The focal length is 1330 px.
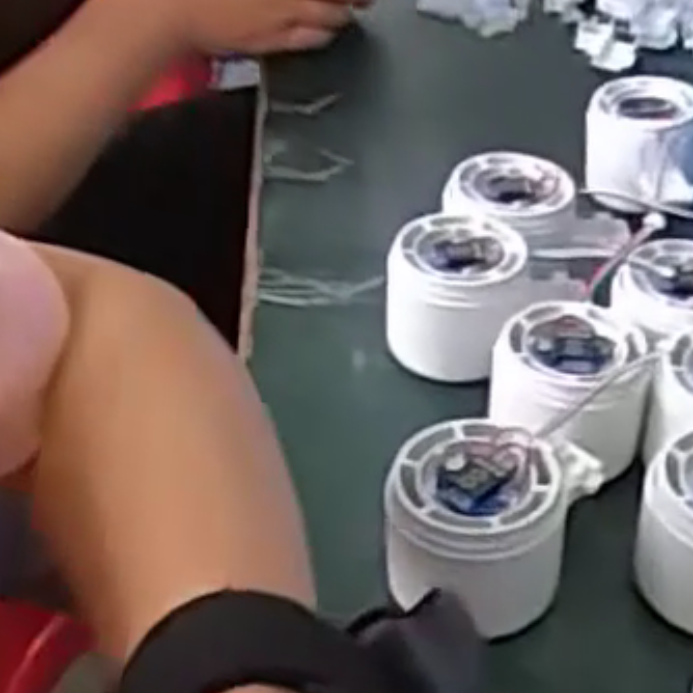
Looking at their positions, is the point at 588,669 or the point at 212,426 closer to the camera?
the point at 212,426

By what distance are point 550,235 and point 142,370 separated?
0.264 meters

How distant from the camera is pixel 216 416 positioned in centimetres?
33.1

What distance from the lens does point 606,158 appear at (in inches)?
25.06

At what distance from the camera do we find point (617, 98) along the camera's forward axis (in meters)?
0.640

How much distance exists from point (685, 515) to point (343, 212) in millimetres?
294

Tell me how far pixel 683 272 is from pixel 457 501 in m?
0.163

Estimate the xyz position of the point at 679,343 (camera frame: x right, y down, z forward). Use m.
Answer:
(0.124, -0.001, 0.486)

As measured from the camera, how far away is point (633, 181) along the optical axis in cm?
63.5

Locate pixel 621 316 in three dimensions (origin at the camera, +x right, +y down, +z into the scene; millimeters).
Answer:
(106, -11, 504)

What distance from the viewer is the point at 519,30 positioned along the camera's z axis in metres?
0.828

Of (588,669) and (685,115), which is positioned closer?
(588,669)

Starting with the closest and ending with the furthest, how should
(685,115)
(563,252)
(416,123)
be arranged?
(563,252)
(685,115)
(416,123)

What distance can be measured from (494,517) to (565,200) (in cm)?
20.2

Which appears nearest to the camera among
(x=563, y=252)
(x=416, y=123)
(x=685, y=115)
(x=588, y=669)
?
(x=588, y=669)

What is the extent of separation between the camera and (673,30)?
31.59 inches

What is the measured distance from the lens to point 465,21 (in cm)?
84.8

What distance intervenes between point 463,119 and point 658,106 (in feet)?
0.419

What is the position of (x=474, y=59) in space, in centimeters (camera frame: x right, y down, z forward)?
(7.8, -17.7, 80.6)

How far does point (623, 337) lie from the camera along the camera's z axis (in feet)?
1.617

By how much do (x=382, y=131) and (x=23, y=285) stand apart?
412 mm

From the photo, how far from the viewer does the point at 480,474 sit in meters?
0.437
